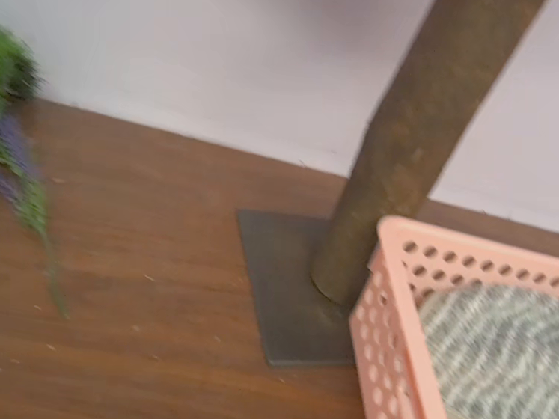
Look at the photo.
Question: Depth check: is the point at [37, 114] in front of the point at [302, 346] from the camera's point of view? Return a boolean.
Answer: False

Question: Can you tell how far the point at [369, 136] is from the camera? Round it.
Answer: Around 13 inches

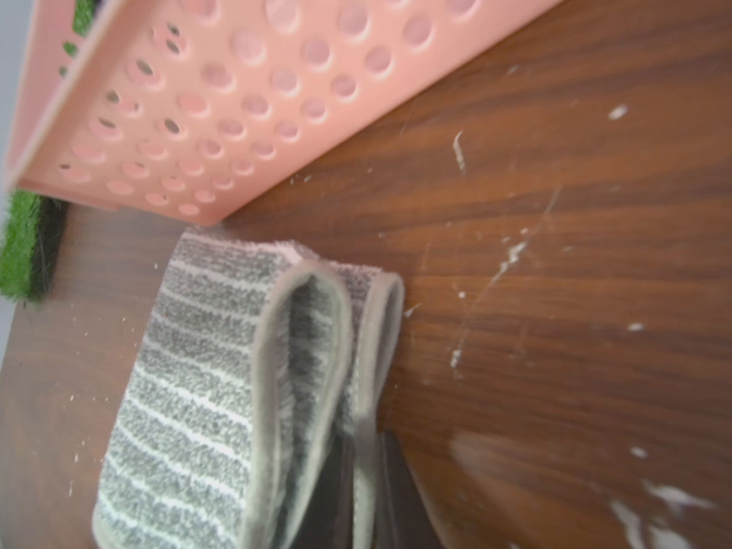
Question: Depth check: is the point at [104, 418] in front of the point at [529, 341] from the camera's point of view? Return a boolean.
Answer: False

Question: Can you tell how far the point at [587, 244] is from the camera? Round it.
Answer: Around 4 inches

